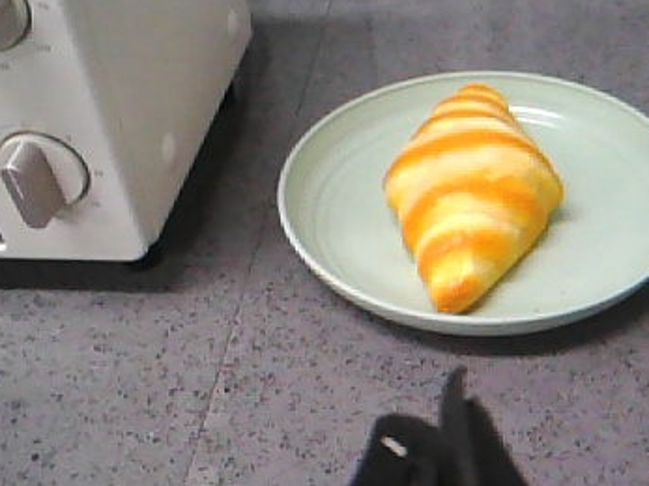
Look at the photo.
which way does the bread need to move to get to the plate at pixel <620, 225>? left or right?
right
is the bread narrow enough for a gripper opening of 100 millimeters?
yes
